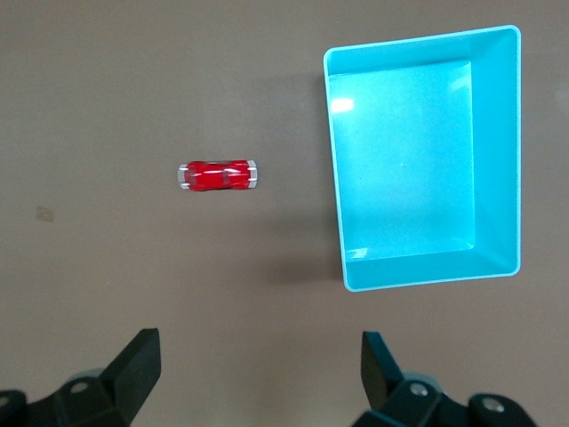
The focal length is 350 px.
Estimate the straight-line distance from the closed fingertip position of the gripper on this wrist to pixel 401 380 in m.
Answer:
0.07

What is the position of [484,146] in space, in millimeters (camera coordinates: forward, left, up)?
(509, -296, 102)

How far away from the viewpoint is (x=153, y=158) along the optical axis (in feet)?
1.81

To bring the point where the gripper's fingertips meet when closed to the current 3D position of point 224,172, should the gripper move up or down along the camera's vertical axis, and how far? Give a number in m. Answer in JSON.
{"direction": "up", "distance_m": 0.123}

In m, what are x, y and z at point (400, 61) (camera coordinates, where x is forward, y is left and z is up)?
(0.493, -0.164, 0.221)

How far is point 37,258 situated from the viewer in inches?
22.99

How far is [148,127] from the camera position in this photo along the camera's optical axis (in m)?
0.54

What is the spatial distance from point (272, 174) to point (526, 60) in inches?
16.57

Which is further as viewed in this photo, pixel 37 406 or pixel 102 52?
pixel 102 52

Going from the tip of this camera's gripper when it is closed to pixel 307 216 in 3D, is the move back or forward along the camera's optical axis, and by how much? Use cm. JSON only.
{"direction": "forward", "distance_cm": 39.6}

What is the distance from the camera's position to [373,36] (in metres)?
0.51

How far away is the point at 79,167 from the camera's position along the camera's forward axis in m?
0.56

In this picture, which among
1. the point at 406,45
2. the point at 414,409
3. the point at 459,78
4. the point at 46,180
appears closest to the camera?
the point at 414,409

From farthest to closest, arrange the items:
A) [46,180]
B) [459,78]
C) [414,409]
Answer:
1. [46,180]
2. [459,78]
3. [414,409]

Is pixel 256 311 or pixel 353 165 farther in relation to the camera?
pixel 256 311

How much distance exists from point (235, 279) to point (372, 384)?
1.543 feet

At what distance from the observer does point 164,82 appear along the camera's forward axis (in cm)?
53.0

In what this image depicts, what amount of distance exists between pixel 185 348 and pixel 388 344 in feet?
1.17

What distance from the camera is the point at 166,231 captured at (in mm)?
570

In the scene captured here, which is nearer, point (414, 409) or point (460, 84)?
point (414, 409)

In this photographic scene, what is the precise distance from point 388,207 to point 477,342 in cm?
28.8

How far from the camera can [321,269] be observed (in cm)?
57.4

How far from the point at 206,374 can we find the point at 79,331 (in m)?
0.24

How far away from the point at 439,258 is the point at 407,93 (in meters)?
0.26

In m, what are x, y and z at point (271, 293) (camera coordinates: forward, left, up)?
(0.584, 0.026, -0.132)

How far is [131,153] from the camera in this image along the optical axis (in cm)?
55.0

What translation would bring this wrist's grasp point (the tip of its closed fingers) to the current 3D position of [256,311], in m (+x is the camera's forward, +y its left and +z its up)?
(0.426, 0.041, -0.106)
